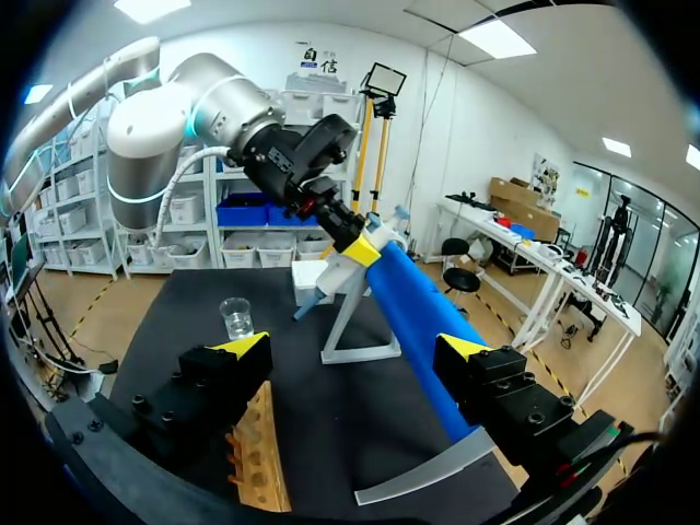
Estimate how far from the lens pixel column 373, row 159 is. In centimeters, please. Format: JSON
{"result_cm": 221.7}

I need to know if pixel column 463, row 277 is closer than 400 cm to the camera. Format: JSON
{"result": true}

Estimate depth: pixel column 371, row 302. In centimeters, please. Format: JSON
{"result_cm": 62.0}

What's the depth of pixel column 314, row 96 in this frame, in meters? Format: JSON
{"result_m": 1.426}

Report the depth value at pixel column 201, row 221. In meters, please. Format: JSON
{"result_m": 1.640}

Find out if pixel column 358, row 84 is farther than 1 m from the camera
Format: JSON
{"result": true}

